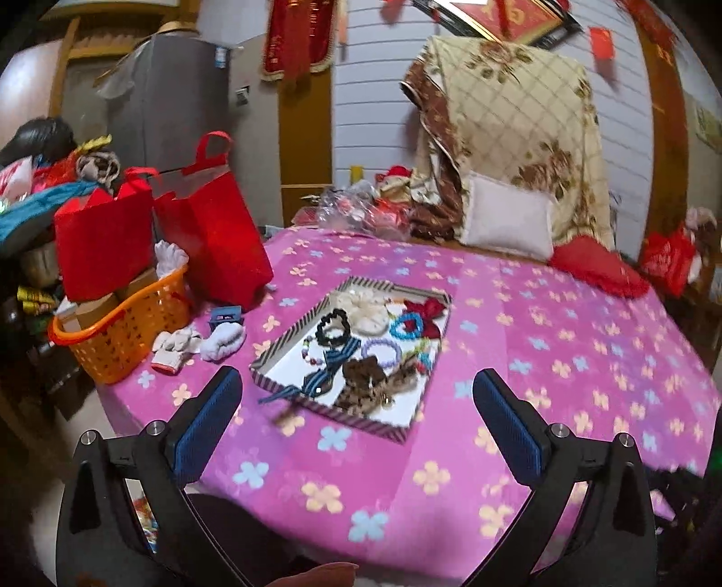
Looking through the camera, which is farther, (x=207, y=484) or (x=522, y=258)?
(x=522, y=258)

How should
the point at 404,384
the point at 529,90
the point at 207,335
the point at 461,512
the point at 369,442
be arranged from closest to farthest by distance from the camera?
the point at 461,512, the point at 369,442, the point at 404,384, the point at 207,335, the point at 529,90

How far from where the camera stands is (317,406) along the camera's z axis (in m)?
0.31

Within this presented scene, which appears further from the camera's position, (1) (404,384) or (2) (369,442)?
(1) (404,384)

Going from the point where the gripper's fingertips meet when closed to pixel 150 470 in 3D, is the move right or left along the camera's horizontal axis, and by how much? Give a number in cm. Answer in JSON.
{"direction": "left", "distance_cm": 5.4}

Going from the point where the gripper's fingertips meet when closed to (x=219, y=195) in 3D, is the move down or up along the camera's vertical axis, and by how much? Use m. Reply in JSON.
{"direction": "up", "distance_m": 0.205}

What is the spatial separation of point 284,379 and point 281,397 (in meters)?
0.04

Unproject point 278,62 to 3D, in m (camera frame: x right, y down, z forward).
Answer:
(-0.444, -1.332, 1.119)

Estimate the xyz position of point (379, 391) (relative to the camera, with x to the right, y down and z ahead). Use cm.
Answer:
(2.9, 11.8, 32.9)

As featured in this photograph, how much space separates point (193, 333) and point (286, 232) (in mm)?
588

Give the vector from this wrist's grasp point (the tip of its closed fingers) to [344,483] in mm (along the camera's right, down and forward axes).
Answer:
(-12, 155, 105)

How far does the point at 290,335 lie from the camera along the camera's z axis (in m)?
0.43

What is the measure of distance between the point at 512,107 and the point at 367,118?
70.1 centimetres

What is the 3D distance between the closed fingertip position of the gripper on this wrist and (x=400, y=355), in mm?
293

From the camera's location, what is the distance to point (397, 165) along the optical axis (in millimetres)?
1226

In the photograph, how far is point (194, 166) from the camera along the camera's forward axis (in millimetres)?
467

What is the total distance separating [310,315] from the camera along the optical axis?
0.47m

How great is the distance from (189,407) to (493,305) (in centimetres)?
59.1

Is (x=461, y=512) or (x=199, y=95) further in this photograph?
(x=199, y=95)

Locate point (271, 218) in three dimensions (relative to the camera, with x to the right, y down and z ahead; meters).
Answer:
(-0.539, -0.496, 1.668)

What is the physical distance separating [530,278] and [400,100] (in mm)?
1017

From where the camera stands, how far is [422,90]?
0.91m

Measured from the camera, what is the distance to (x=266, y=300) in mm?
571

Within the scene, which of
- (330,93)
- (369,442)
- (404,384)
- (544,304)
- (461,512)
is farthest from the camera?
(330,93)

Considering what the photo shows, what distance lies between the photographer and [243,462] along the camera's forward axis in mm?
247

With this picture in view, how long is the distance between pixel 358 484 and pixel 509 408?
0.734 ft

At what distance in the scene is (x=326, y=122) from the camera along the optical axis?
1.24 meters
